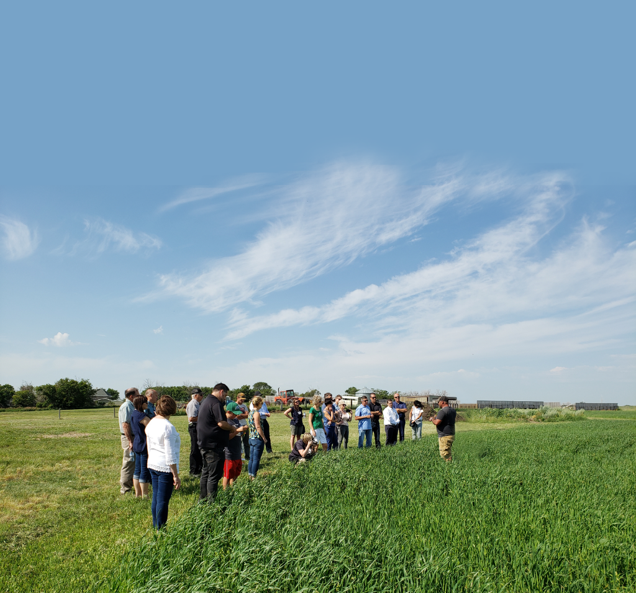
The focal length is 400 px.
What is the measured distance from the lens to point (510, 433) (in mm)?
18297

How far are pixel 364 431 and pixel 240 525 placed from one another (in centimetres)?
819

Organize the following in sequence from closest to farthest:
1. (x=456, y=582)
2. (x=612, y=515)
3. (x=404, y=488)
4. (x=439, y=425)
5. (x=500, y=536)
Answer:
(x=456, y=582), (x=500, y=536), (x=612, y=515), (x=404, y=488), (x=439, y=425)

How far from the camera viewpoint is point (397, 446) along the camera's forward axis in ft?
38.6

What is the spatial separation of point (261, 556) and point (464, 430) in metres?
23.9

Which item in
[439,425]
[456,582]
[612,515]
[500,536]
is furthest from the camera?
[439,425]

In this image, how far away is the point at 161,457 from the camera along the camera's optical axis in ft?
17.2

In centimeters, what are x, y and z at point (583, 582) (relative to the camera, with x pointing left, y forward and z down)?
(-243, 367, 262)

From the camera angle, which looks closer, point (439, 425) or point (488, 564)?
point (488, 564)

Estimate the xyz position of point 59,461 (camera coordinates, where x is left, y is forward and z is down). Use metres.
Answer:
(7.75, 11.99, 4.93)

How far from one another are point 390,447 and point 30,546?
8533mm

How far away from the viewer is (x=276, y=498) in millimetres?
5836

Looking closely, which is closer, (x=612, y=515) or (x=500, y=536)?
(x=500, y=536)

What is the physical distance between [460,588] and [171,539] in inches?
119

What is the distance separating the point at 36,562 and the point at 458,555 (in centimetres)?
496

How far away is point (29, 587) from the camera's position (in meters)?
4.16

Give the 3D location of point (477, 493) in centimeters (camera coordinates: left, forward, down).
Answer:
(-248, 620, 306)

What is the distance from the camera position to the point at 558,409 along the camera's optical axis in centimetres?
3903

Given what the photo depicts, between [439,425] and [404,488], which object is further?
[439,425]

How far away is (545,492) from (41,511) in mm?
8518

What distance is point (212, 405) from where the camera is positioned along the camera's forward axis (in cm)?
636

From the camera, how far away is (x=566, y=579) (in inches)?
149

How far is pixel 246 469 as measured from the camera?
10016 mm
